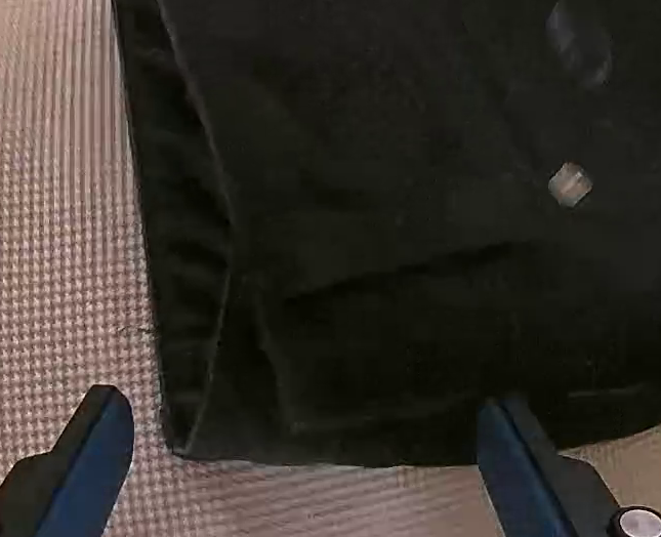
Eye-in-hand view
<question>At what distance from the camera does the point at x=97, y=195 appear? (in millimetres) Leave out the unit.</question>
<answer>189</answer>
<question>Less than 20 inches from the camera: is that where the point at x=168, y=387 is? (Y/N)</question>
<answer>Y</answer>
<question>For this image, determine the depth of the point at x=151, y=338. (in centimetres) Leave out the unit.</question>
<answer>18.2</answer>
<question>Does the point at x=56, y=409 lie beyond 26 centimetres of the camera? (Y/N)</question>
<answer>N</answer>
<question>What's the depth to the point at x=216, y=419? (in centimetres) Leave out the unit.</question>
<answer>16.7</answer>
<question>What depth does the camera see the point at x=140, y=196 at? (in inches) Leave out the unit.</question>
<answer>7.3</answer>
